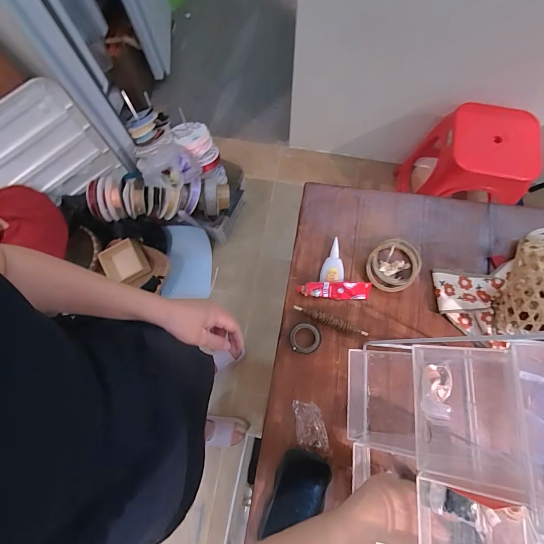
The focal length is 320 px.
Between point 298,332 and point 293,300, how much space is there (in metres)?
0.062

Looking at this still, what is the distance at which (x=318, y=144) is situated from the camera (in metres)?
1.599

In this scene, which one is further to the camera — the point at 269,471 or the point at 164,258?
the point at 164,258

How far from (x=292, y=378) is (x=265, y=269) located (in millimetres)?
980

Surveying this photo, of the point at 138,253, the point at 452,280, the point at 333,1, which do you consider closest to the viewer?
the point at 452,280

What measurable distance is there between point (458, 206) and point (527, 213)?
12.3cm

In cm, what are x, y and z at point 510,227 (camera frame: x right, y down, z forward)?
(45.5, -8.4, 61.2)

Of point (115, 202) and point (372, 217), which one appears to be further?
point (115, 202)

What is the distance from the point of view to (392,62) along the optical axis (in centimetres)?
111.4

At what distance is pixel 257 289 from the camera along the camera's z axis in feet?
4.990

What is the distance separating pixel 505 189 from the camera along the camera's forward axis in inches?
43.06

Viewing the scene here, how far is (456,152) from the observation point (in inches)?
42.89

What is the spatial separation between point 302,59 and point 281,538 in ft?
4.650

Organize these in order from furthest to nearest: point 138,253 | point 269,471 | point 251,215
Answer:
point 251,215, point 138,253, point 269,471

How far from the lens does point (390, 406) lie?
0.537 metres

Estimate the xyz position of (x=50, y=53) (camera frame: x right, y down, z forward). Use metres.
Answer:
(-0.640, -0.632, 0.925)

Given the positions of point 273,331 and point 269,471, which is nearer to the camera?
point 269,471

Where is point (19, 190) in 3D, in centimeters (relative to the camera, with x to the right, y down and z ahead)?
(-100.2, -32.3, 127.2)

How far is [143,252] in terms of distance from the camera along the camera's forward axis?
143.0cm

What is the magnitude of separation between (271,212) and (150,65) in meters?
1.090

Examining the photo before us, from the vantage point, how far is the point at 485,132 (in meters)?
1.101

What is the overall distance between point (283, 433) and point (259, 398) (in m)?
0.836

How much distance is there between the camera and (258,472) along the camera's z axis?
514 mm
